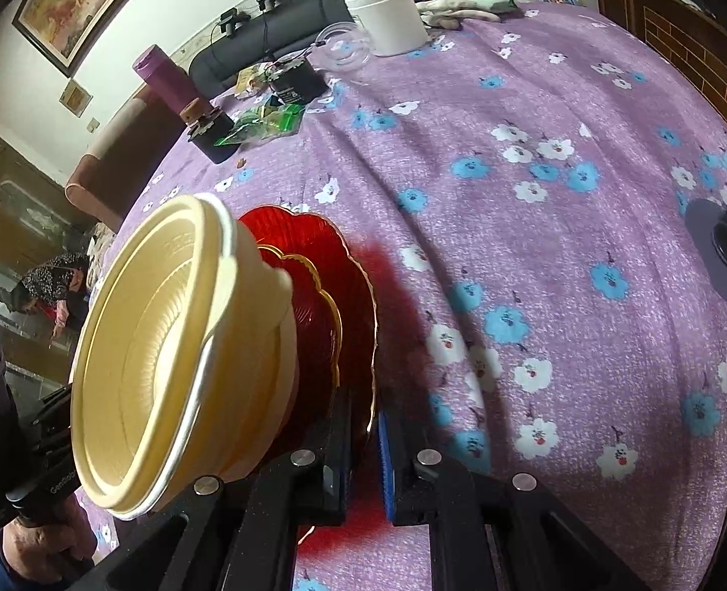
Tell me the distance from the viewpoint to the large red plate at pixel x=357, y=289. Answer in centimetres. ~13.4 cm
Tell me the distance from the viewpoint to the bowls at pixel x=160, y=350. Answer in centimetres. ~15.7 cm
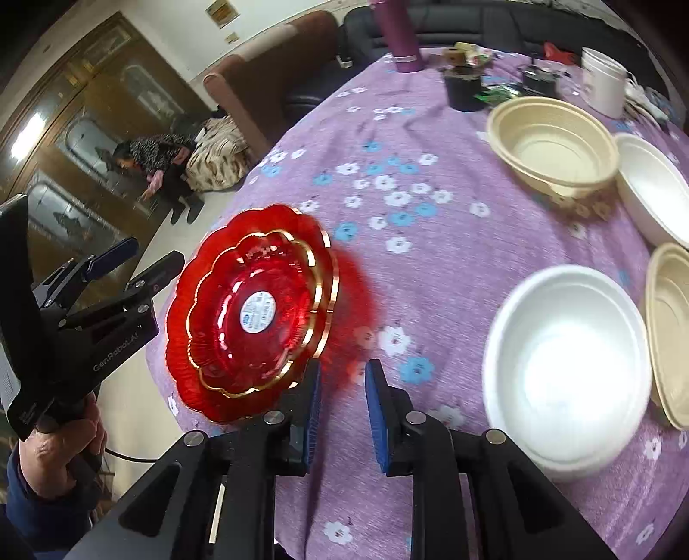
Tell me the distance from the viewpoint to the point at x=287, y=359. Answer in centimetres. ~18.7 cm
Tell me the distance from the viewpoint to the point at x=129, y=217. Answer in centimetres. ~205.2 cm
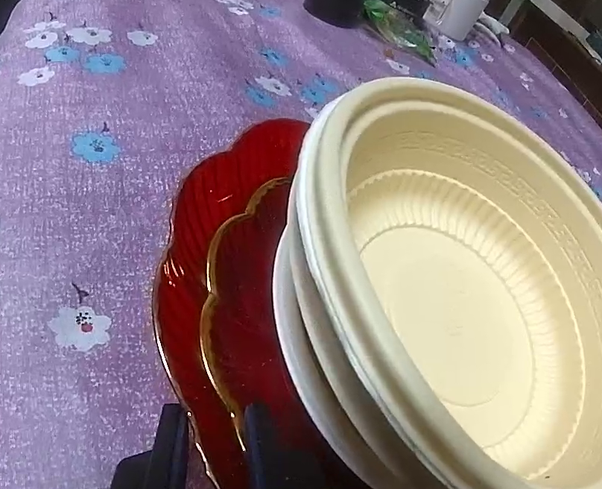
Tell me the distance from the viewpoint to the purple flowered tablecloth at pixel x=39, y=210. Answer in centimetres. ~15.8 cm
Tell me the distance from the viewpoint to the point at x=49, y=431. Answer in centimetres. ~11.3 cm
